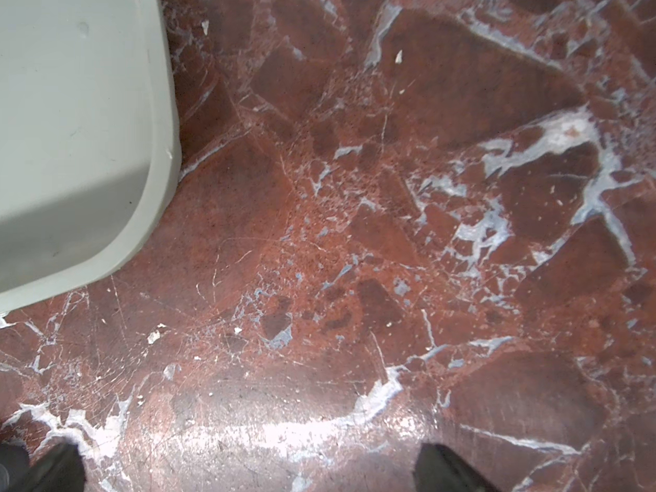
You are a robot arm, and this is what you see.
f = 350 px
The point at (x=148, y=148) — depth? 18.4 centimeters.
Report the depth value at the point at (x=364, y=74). 19.3 centimeters.
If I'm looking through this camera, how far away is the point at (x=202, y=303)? 19.5 centimeters.
